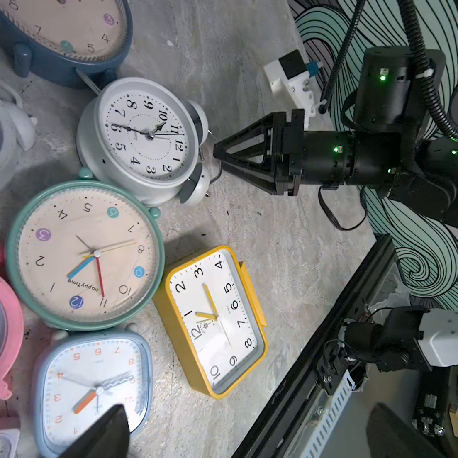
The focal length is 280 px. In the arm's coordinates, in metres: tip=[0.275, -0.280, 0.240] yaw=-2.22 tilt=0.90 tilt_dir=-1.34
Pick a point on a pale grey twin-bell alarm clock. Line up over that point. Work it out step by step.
Pale grey twin-bell alarm clock: at (139, 137)
Going straight down, the gripper lands at: (107, 348)
Offset right in the picture ≈ 0.011 m
Offset up in the picture ≈ 0.190 m
Picture right, in the arm's axes = (cos(yaw), sin(yaw)) = (cos(-2.22), sin(-2.22)) = (-0.605, -0.797)
Picture up, in the arm's axes = (-sin(yaw), cos(yaw)) = (0.797, -0.605)
Move = offset right × picture right + offset up × picture up = 0.011 × (-0.605, -0.797) + 0.190 × (0.797, -0.605) = (0.145, -0.124) m
New position = tip + move = (0.275, -0.280) + (0.145, -0.124) = (0.420, -0.404) m
Distance to move = √(0.145² + (-0.124)²) = 0.191 m
Already lined up (within 0.02 m)? 0.191 ≥ 0.02, so no
